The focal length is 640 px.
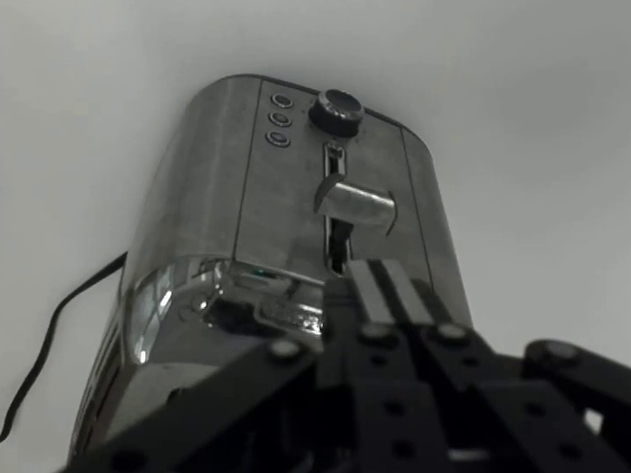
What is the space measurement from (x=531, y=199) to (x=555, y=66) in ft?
0.27

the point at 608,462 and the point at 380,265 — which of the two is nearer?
the point at 608,462

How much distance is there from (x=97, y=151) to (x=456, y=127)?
216 mm

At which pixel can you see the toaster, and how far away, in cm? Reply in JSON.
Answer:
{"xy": [272, 224], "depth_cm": 24.7}

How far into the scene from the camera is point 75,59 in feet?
1.16

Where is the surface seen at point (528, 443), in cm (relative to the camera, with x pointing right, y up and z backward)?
(3.0, -3.0, -9.4)

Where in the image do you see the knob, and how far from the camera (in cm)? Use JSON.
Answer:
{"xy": [337, 114], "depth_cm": 31.3}

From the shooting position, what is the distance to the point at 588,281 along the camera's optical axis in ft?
1.45

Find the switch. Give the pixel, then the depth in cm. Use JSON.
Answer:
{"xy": [359, 206], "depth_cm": 25.6}

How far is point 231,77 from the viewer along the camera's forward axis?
342mm

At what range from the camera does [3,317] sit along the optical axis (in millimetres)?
452

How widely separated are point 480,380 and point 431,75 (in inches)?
10.85

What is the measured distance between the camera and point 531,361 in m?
0.13

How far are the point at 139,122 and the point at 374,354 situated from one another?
0.29 meters

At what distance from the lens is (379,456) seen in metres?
0.09

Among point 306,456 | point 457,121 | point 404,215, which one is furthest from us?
point 457,121

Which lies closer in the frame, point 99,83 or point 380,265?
point 380,265

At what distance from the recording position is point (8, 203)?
0.40m

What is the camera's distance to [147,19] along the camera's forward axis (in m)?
0.34

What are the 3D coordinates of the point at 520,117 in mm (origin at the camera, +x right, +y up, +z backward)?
(116, 68, -376)
